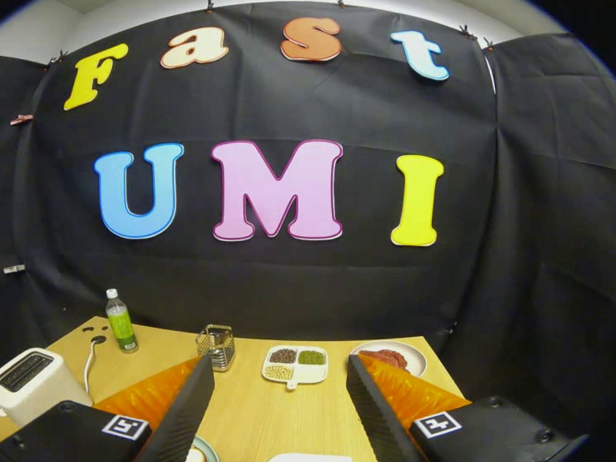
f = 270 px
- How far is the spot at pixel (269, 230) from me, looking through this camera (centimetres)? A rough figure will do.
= 76
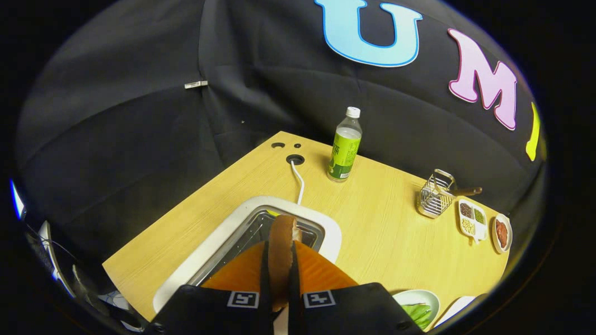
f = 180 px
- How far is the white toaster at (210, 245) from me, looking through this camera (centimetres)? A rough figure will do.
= 14
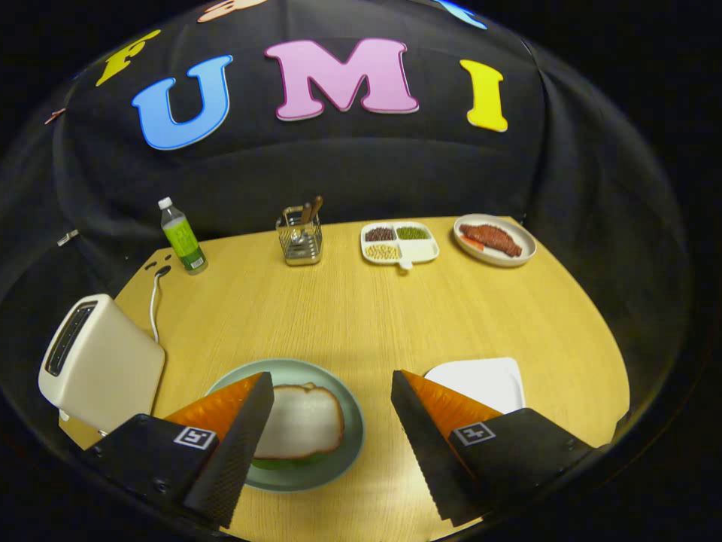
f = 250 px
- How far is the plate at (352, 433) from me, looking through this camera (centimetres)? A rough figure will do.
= 21
